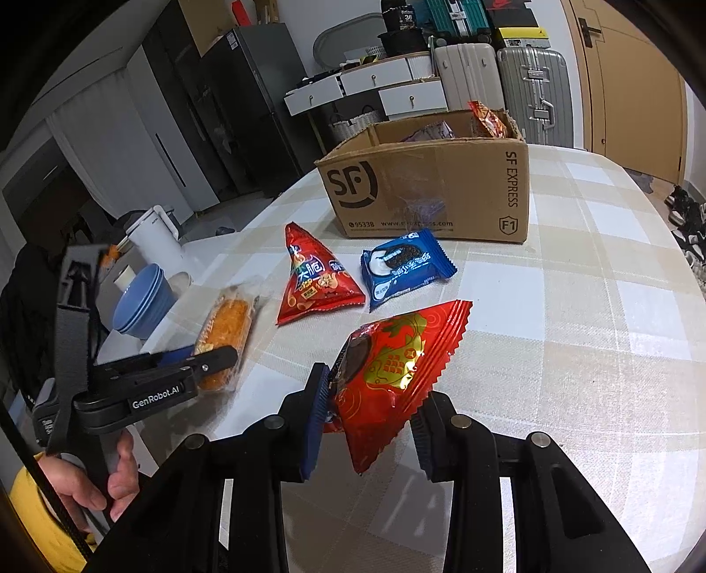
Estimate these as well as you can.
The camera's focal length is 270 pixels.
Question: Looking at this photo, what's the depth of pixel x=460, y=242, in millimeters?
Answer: 270 millimeters

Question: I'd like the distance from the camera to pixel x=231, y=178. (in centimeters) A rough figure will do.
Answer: 235 centimeters

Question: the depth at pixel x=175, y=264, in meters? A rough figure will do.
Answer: 0.84 meters

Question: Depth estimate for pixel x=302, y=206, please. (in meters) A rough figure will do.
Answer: 0.48 meters

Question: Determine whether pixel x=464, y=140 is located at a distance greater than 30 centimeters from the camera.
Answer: no

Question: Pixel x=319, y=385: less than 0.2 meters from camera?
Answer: yes

